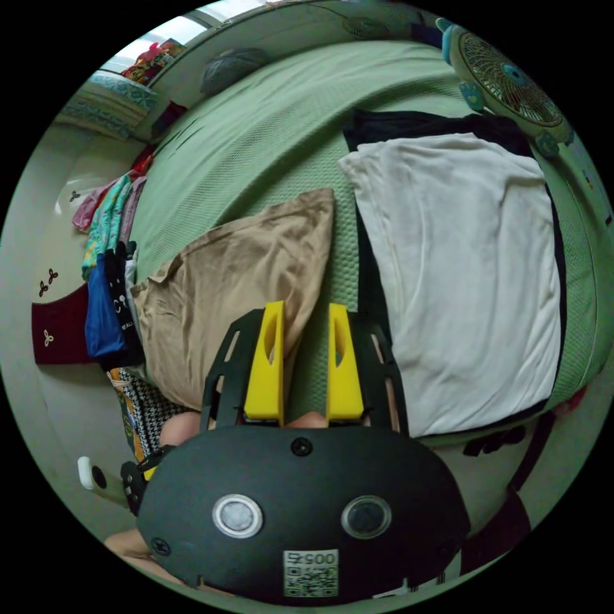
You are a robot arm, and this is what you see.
The distance between the camera and the point at 255,194 comes out to 24 cm.
The camera sees the point at 194,221 at a depth of 32 cm.
Of the point at 194,219 and the point at 282,202, the camera is farther from the point at 194,219.
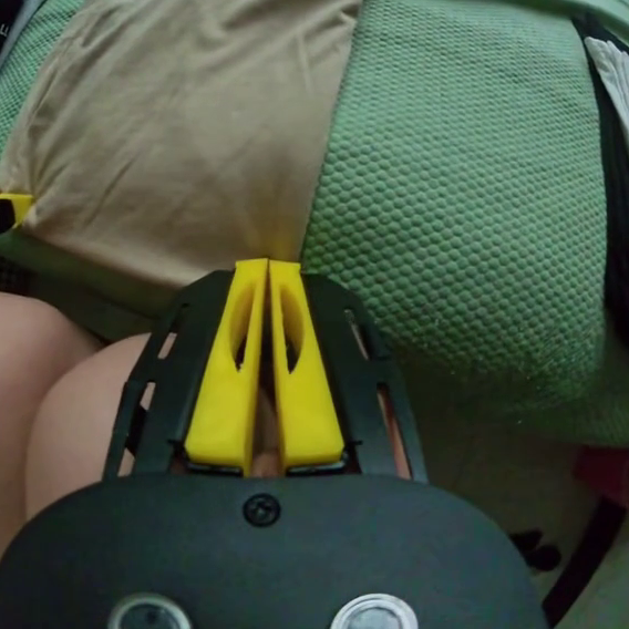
The distance between the camera and the point at 220,138 comes out to 17 cm.
The camera sees the point at 447,267 at a depth of 18 cm.
Of the point at 326,89 and the point at 266,554, the camera is farther from the point at 326,89.
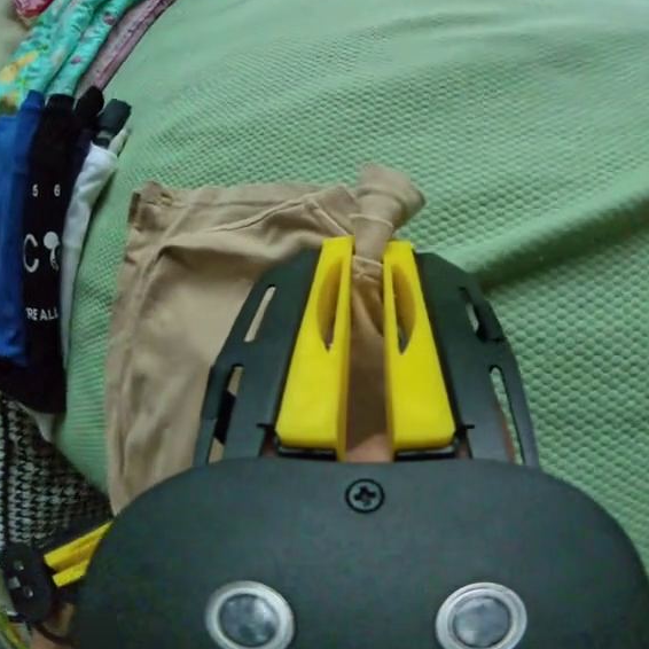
The distance between the camera and the point at 139,93 comes out to 40 cm.
The camera sees the point at 558,424 at a depth of 17 cm.
Of the point at 505,137 and the point at 174,13, the camera is farther from the point at 174,13.
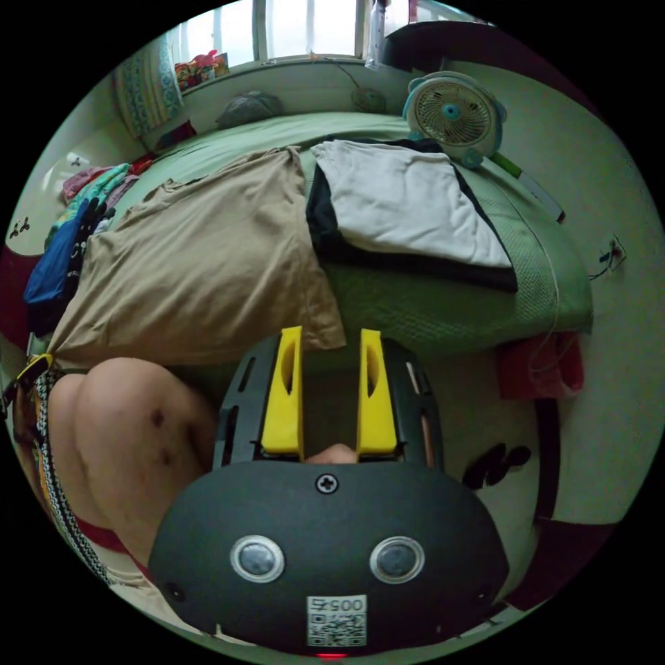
The distance between the camera and the point at 156,339 comes out to 20 cm.
The camera sees the point at 206,260 at a depth of 22 cm.
